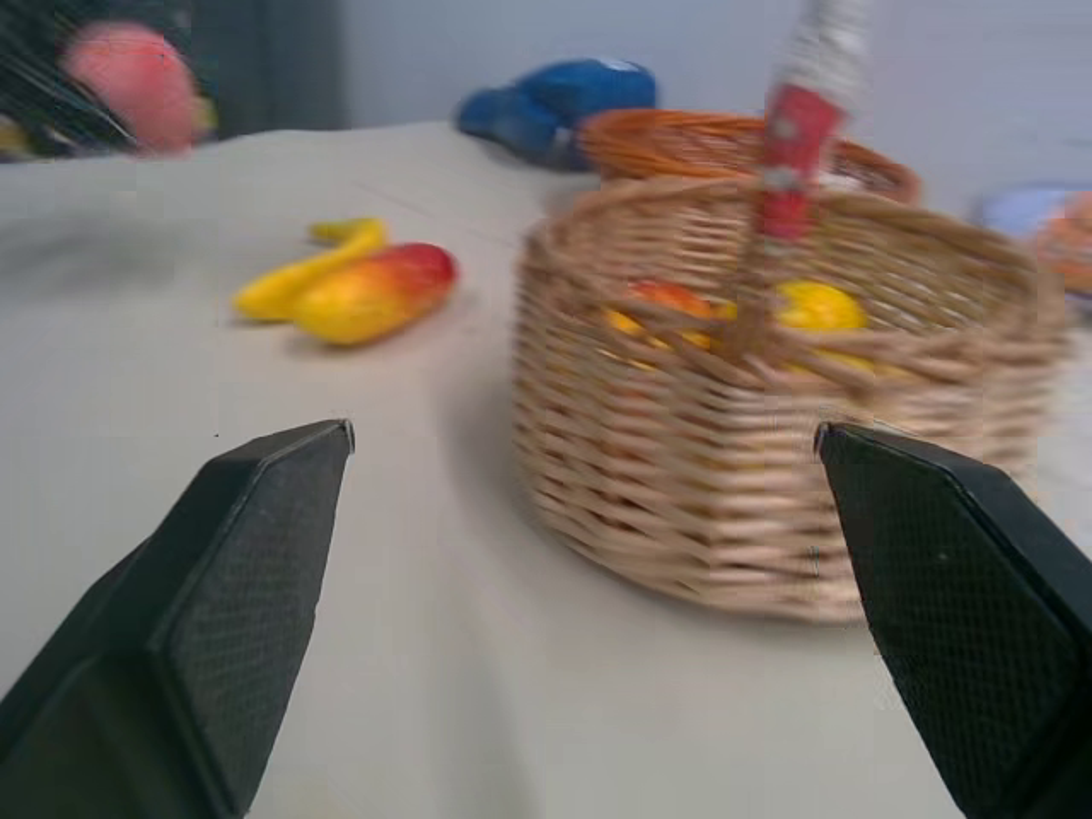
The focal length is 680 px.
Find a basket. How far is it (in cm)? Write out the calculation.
Location: (666, 456)
Edge pixels: (516, 366), (1037, 433)
Size in pixels = sqrt((1037 - 516)**2 + (433 - 366)**2) = 525 px
Real size ~ 17.4 cm
Distance from the camera = focal length * real size / size in pixels = 680 * 17.4 / 525 = 22.5 cm
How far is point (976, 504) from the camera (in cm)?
6.9
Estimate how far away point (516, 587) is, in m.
0.238
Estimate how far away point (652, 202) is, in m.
0.340
